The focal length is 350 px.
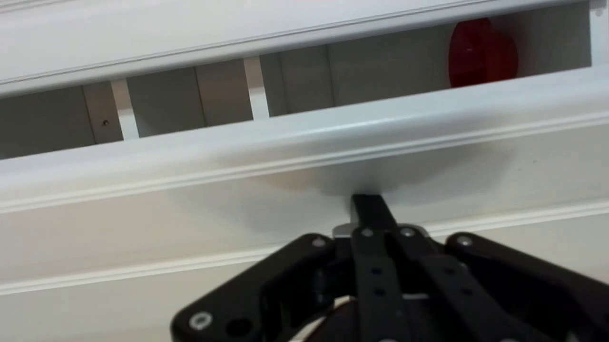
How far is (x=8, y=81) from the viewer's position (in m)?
0.368

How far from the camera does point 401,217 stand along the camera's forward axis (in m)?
0.175

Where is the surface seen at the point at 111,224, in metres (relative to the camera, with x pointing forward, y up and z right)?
(0.175, -0.026, -0.098)

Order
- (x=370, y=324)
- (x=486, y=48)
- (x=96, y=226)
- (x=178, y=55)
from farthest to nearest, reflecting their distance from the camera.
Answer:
(x=486, y=48) > (x=178, y=55) > (x=96, y=226) > (x=370, y=324)

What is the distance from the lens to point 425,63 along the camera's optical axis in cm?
63.3

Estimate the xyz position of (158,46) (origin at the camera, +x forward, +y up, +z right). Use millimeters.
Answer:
(359, 131, -152)

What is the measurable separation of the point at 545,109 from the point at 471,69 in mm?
424

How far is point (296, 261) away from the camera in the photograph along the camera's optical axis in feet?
0.358

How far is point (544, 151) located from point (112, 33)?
0.387 metres

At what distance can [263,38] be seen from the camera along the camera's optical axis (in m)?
0.356

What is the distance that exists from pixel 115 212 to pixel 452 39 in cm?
53.6

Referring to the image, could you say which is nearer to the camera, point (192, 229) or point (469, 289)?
point (469, 289)

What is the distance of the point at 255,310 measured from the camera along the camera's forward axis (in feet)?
0.295

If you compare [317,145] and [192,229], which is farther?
[192,229]

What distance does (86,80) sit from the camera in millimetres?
374

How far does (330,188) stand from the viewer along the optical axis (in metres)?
0.165

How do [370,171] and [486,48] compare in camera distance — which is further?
[486,48]

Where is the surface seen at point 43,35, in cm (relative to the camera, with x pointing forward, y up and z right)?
(35.6, 14.1, -26.9)

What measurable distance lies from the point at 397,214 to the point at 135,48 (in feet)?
1.066

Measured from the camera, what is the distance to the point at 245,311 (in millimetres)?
89

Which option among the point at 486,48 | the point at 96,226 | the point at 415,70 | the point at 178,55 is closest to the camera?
the point at 96,226

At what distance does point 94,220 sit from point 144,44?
0.250 m

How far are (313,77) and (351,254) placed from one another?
0.558m
